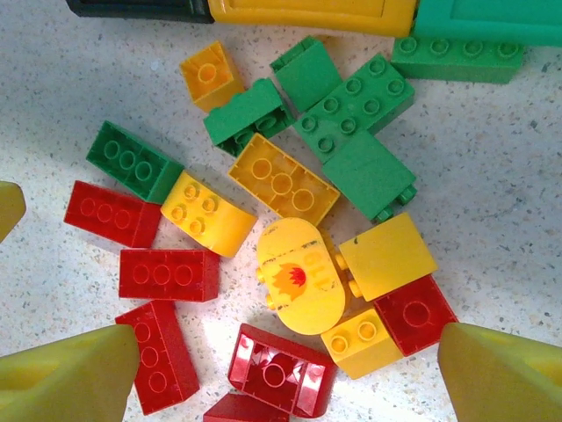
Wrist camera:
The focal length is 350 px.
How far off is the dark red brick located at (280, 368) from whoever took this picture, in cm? 19.1 cm.
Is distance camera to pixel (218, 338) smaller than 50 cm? Yes.
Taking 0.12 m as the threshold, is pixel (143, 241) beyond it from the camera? Yes.
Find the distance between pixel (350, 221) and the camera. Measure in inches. 8.2 in.
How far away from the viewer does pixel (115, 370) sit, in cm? 8.2 cm.
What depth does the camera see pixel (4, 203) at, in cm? 14.3 cm.
